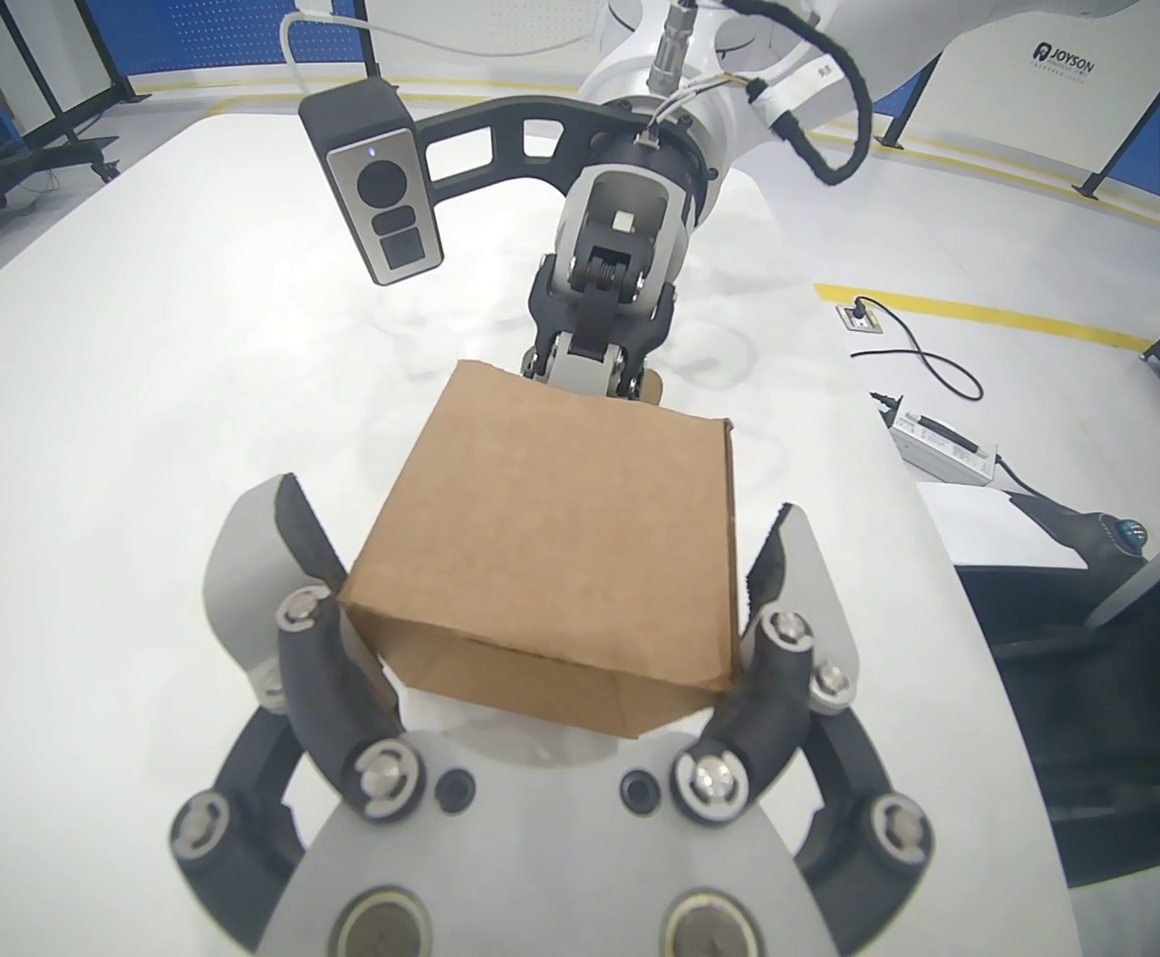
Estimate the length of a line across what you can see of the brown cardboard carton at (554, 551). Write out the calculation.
True size ≈ 7.9 cm
Opposite edges: (381, 510), (735, 594)
Apparent size = √((735 - 381)² + (594 - 510)²) = 364 px
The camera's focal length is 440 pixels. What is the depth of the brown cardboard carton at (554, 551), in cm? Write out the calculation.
Depth = focal length · true size / apparent size = 440 · 7.9 / 364 = 9.5 cm
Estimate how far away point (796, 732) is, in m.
0.068
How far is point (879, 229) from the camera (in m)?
1.686
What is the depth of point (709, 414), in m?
0.241
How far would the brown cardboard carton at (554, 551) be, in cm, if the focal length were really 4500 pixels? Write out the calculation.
Depth = focal length · true size / apparent size = 4500 · 7.9 / 364 = 97.7 cm
